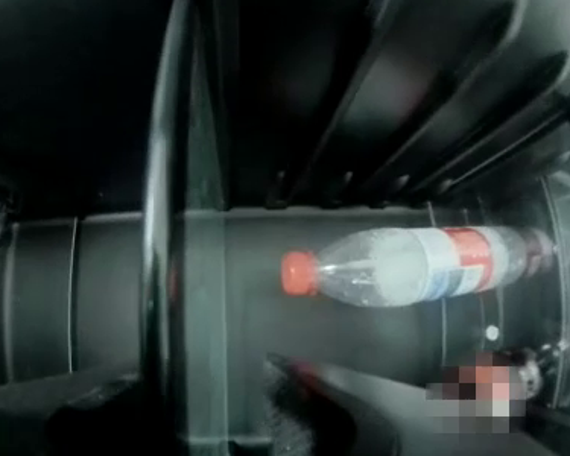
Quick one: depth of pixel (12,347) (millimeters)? Depth: 140 mm.
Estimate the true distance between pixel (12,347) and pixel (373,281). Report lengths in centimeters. Best guess: 42.6 cm.
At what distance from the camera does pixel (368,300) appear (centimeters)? Pixel (368,300) sits about 18.8 cm away.
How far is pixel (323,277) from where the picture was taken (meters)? Estimated at 0.182 m.
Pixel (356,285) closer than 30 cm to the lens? yep
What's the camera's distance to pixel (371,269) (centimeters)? It's roughly 18.4 cm from the lens.
